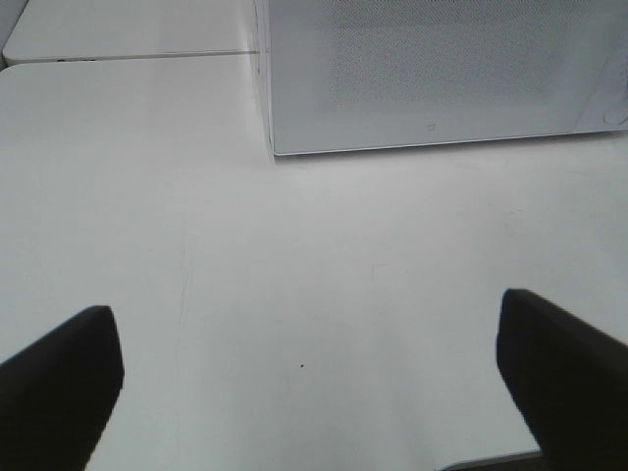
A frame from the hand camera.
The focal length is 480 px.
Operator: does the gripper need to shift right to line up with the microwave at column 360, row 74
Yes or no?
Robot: Yes.
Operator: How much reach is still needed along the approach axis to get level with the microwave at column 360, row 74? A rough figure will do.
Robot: Roughly 39 cm.
